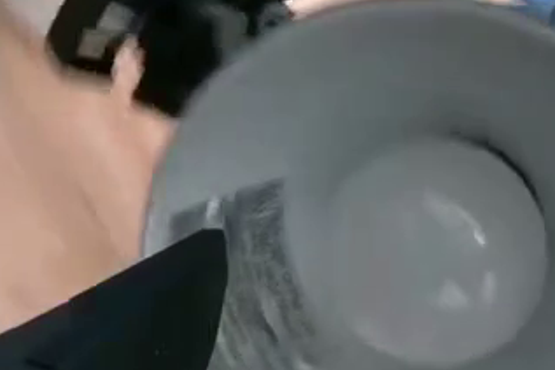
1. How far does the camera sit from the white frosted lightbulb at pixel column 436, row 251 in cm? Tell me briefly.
About 17.8 centimetres.
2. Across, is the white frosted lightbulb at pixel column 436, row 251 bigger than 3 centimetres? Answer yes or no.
yes
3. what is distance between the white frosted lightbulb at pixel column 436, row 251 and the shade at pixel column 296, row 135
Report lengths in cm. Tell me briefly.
Around 5.8 centimetres, point to point.
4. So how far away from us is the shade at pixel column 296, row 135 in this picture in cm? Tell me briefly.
The depth is 16.0 centimetres.
